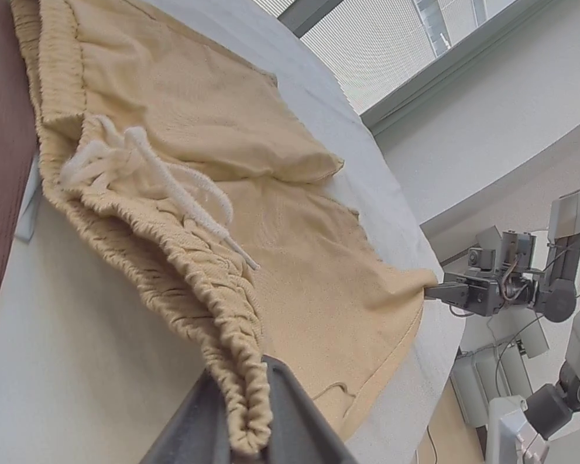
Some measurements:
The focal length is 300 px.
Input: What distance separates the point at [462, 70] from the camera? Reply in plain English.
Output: The point at [462, 70] lies at roughly 183.0 centimeters from the camera.
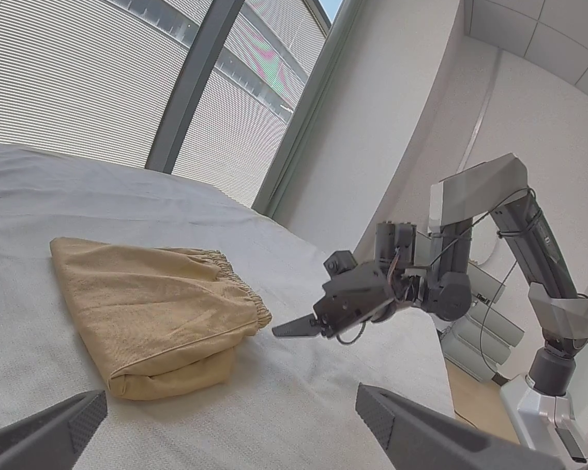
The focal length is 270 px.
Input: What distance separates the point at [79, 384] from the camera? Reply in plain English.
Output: The point at [79, 384] lies at roughly 15.2 centimeters from the camera.
